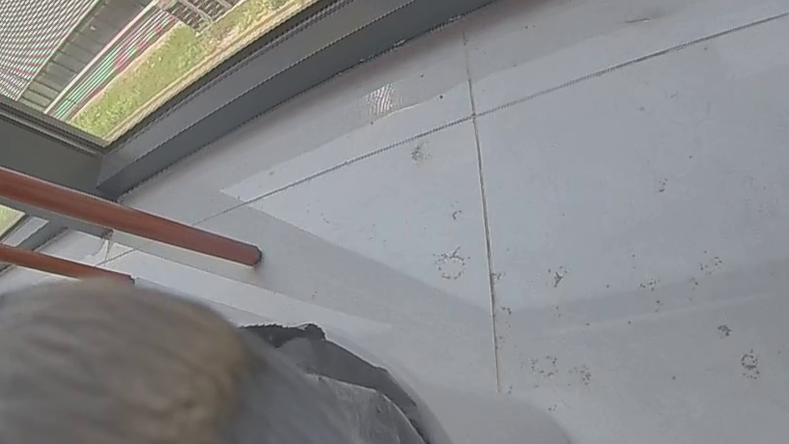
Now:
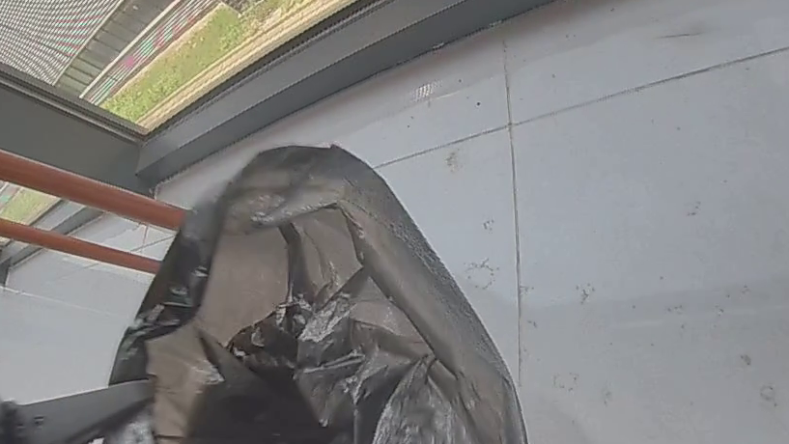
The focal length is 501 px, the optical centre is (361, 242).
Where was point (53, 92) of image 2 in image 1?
[12, 106]
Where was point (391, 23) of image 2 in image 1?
[351, 22]
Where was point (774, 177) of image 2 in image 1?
[738, 149]
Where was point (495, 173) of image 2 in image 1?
[461, 163]
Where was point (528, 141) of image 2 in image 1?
[493, 130]
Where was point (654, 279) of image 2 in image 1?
[626, 257]
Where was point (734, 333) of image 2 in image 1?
[710, 304]
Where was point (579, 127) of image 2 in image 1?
[543, 114]
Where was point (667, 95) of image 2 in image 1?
[628, 77]
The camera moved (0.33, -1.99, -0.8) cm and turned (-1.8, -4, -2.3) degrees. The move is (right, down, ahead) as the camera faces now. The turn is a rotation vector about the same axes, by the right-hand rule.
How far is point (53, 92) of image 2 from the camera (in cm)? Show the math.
In image 1: (12, 106)
Lens distortion: too large to triangulate
Estimated depth ≈ 84.0 cm
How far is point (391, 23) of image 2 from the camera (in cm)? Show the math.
In image 1: (351, 22)
Lens distortion: too large to triangulate
Estimated depth ≈ 58.3 cm
